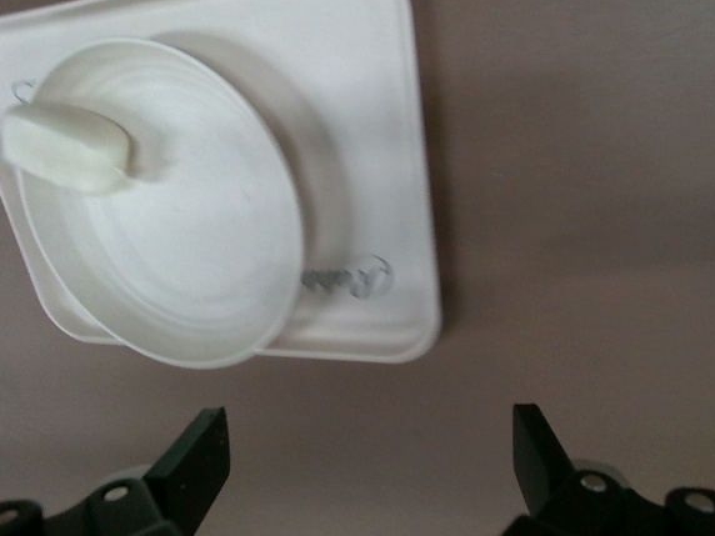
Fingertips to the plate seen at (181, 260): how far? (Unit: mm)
approximately 214 millimetres

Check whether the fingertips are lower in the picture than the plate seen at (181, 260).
yes

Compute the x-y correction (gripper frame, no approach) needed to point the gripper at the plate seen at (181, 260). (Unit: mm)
135 millimetres left, 26 millimetres up

